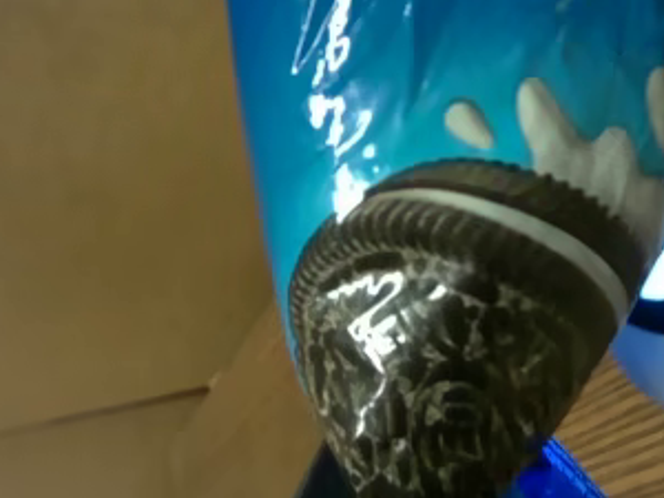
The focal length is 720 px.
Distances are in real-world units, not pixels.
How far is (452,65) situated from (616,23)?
1.6 centimetres

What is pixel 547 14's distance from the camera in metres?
0.063

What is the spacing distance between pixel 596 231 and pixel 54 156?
0.811ft

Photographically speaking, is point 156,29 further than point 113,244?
No

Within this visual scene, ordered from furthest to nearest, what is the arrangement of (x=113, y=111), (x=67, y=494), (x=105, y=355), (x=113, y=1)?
(x=67, y=494), (x=105, y=355), (x=113, y=111), (x=113, y=1)

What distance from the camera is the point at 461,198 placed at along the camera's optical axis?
65mm

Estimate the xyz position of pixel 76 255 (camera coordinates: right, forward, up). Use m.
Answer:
(-0.120, 0.357, -0.002)

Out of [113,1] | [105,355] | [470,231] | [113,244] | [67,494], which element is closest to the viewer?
[470,231]

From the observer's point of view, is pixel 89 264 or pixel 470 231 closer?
pixel 470 231

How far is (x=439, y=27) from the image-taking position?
6.4cm

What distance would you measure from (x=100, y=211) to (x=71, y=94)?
3.41 inches

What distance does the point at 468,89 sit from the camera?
0.065m

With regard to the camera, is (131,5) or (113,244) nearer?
(131,5)

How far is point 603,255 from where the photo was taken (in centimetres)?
6.6

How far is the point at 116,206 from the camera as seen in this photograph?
0.324 meters

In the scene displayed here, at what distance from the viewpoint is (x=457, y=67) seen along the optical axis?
2.54 inches

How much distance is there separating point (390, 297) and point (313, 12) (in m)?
0.028

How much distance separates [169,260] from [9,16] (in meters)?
0.196

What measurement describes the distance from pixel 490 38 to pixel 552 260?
0.021 metres

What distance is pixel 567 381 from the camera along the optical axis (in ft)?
0.227

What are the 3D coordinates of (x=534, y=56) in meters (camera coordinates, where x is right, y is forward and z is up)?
(0.019, 0.063, 0.018)

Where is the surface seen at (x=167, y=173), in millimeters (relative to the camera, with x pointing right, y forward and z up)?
(-68, 310, 32)

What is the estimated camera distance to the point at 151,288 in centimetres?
41.7
